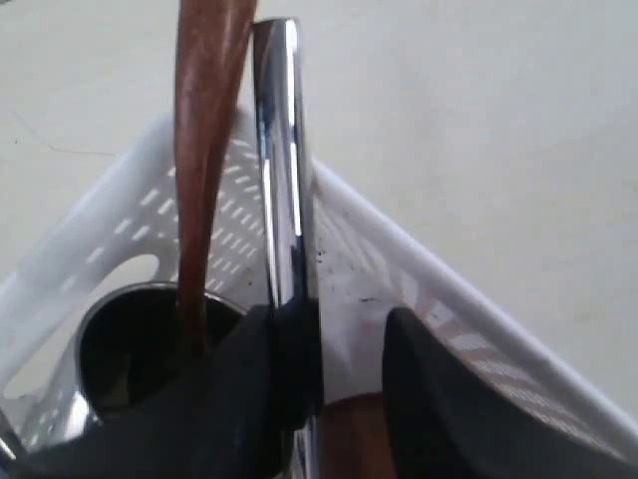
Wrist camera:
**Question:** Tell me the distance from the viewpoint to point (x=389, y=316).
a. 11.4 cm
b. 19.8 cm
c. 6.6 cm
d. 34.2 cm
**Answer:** a

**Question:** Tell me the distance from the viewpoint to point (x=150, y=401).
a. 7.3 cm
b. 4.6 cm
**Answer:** a

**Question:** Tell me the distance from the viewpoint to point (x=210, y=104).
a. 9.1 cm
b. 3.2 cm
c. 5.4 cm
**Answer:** a

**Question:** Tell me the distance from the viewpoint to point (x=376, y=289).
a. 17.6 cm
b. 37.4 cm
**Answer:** a

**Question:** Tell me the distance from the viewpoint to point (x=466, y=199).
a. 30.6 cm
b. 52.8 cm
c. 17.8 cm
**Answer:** c

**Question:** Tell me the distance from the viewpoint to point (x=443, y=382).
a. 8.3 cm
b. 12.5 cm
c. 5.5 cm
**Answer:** a

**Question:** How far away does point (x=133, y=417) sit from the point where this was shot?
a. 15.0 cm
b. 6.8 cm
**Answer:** b

